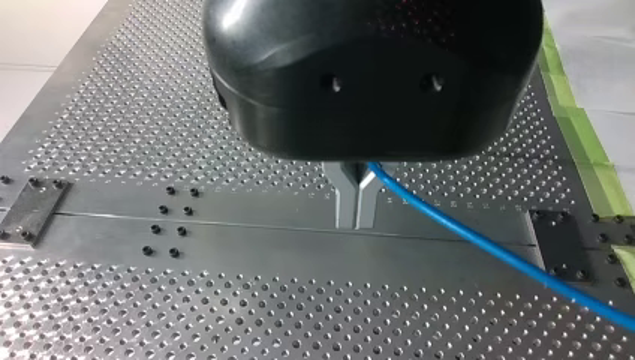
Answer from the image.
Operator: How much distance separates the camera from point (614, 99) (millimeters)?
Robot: Approx. 721 millimeters
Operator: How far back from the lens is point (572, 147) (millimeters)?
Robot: Approx. 644 millimeters
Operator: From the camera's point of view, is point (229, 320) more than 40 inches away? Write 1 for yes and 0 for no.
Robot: 0
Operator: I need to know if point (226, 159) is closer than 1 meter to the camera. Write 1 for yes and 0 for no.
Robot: 1
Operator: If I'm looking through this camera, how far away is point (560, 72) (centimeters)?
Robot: Approx. 76.2 centimeters
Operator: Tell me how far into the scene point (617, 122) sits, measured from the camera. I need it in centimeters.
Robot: Approx. 68.3 centimeters
